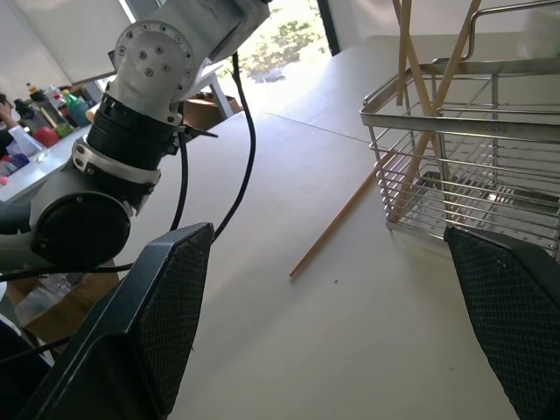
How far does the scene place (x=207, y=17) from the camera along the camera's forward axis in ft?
0.779

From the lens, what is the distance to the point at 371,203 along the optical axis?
0.397m

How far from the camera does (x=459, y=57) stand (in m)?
0.278

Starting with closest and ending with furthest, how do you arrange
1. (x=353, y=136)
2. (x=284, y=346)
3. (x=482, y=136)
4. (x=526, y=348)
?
(x=526, y=348), (x=482, y=136), (x=284, y=346), (x=353, y=136)

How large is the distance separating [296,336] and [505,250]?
0.250 m

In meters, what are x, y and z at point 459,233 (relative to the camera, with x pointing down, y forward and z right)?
(0.006, 0.093, 0.050)

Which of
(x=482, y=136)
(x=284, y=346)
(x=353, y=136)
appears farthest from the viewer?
(x=353, y=136)

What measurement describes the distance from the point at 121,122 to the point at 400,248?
0.267 meters

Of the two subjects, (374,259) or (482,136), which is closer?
(482,136)

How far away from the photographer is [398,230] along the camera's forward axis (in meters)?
0.349

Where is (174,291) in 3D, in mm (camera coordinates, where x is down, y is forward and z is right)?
(17, 71, -21)

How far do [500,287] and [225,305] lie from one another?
0.309 metres

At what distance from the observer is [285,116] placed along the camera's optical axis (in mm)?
691

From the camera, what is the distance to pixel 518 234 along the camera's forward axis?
0.289m

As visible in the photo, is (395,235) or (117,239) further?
(395,235)

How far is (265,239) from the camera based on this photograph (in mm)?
415

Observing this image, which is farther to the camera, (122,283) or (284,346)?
(284,346)

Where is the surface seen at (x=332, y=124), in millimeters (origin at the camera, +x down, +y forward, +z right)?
(-145, 587, 98)

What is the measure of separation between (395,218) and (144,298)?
0.323 meters

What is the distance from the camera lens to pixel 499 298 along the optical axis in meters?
0.075

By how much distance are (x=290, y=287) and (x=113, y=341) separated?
297 mm

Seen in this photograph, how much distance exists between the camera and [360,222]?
380 millimetres

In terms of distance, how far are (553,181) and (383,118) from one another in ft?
0.592
